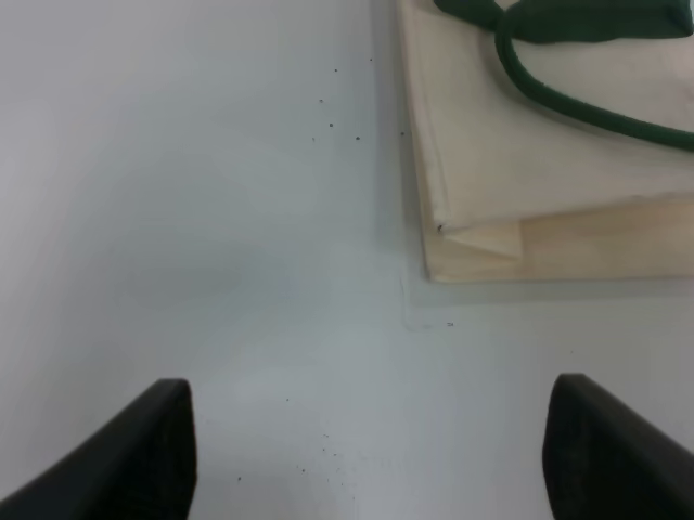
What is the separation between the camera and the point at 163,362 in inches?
14.39

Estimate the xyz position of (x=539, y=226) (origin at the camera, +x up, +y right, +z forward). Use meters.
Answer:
(0.023, 0.114, 0.405)

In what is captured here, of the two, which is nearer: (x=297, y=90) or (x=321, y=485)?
(x=321, y=485)

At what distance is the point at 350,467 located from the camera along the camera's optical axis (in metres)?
0.34

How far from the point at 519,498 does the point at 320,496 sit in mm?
101

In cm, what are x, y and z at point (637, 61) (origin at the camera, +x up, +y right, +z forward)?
(13.0, 18.1, 42.3)

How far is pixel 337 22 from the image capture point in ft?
1.72

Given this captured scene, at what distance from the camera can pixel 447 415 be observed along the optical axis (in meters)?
0.36

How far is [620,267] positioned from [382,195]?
0.16 meters

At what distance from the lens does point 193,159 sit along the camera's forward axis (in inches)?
17.50

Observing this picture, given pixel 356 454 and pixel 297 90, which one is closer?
pixel 356 454

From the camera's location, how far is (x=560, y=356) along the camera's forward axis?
382 millimetres

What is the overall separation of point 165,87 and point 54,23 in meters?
0.11

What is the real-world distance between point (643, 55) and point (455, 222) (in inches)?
7.28

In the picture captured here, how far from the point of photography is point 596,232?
1.347ft

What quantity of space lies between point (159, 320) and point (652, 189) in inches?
11.26

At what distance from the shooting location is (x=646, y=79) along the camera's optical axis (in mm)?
415

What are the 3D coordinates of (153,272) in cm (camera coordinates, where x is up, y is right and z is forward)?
(-0.4, -12.1, 39.7)

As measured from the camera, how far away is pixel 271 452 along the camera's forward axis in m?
0.34

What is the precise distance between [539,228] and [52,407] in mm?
296
